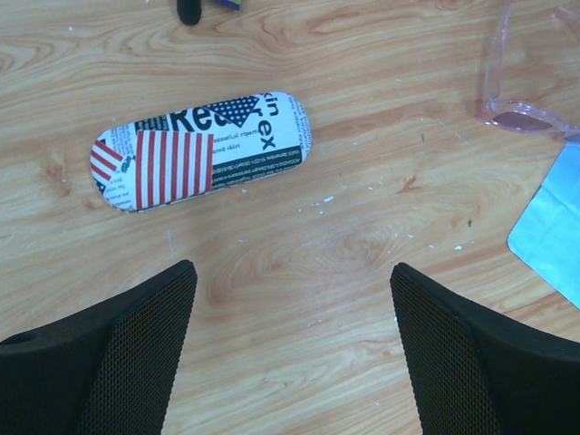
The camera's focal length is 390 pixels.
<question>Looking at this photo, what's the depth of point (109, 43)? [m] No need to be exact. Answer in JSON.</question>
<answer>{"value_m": 0.31}</answer>
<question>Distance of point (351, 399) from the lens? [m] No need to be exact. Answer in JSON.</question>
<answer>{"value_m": 0.31}</answer>
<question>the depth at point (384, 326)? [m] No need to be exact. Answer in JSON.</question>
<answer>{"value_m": 0.33}</answer>
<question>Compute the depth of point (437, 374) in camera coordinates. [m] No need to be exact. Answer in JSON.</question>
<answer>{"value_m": 0.10}</answer>
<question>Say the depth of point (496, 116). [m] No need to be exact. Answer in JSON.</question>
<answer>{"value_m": 0.35}</answer>
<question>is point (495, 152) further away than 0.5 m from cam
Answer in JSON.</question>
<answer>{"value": false}</answer>
